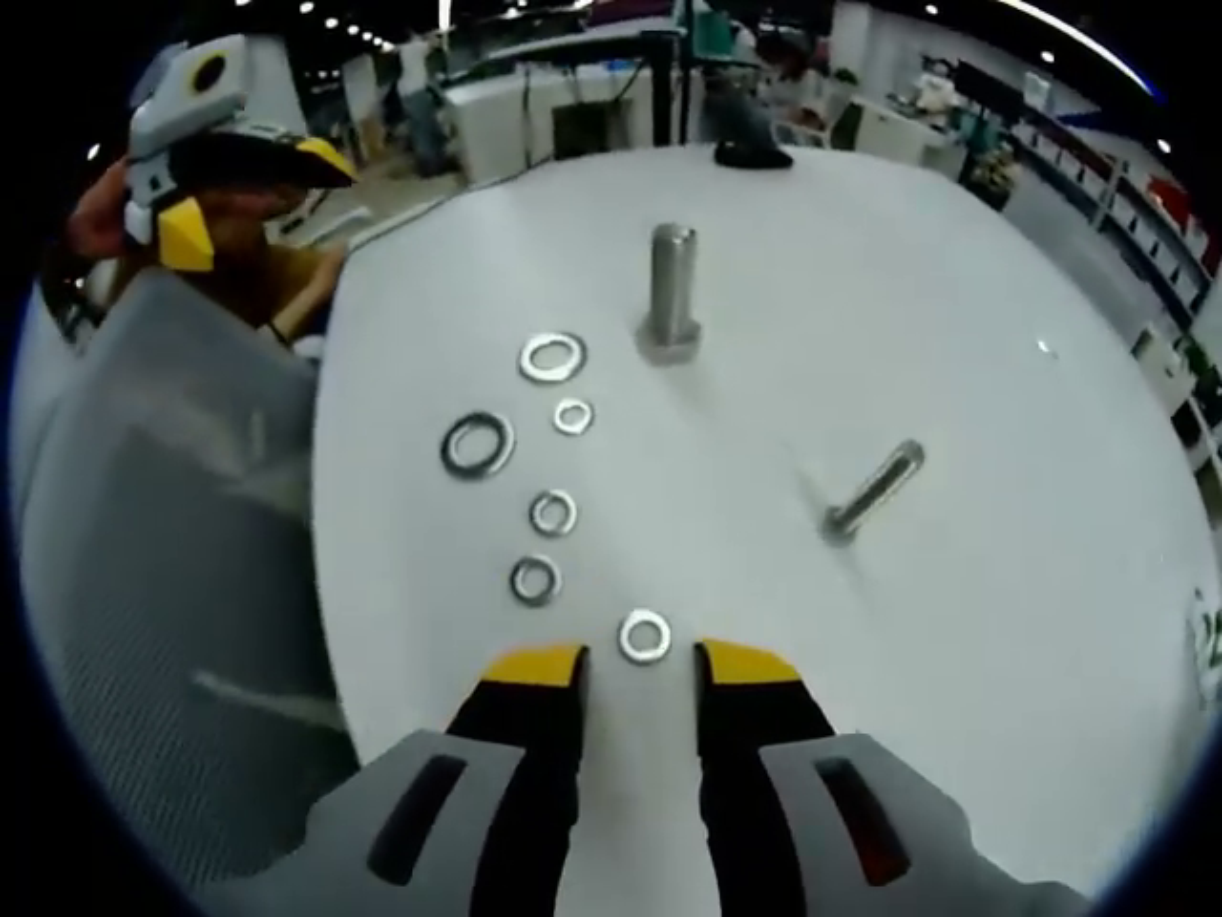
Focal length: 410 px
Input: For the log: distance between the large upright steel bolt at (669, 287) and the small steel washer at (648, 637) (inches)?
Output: 5.5 in
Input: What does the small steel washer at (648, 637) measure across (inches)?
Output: Probably around 0.7 in.
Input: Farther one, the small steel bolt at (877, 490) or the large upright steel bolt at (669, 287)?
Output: The large upright steel bolt is deeper.
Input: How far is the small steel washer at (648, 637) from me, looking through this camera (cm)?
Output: Depth: 13.2 cm.
